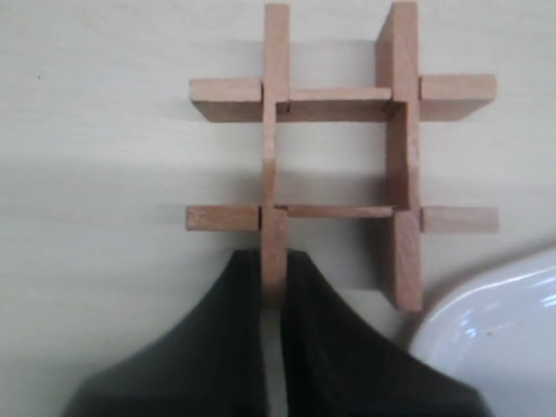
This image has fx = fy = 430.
How much distance separates the camera from point (105, 77) in inches?
Maybe 5 inches.
What is the Euclidean distance between point (534, 291) and point (379, 148) in inches?
Looks like 2 inches.
Point (379, 148) — depth in inches?
I'd say 5 inches.
how far away is point (22, 37) from point (256, 74)
(Unit: inches)
The distance is about 3 inches.
How far is point (22, 37) from where the picture was taken in inches?
It's 5 inches away.
